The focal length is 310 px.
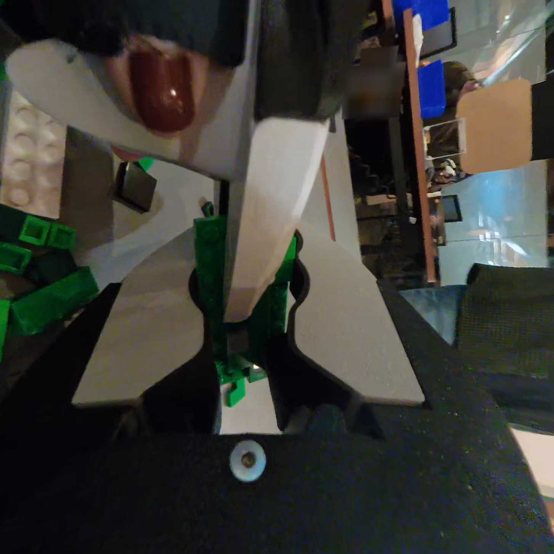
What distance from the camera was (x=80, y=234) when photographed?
0.334 ft

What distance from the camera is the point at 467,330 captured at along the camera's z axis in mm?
658

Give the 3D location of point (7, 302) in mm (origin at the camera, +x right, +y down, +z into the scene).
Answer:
(-72, 6, 77)

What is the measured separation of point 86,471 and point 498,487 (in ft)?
0.217

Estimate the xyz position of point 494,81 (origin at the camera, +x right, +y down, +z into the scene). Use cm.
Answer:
(208.2, -191.7, 297.8)

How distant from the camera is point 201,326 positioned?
0.078m

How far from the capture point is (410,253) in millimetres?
1604

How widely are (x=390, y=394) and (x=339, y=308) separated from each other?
2.5 cm

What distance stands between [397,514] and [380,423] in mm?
16

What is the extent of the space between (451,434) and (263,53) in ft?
0.248

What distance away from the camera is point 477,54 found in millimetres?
2927

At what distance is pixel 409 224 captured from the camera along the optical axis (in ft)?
5.114

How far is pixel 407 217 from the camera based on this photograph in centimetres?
154.6

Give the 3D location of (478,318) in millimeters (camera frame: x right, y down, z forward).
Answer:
(393, 75, 655)

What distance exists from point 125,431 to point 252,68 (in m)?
0.072

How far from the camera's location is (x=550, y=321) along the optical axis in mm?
605

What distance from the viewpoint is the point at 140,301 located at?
84mm
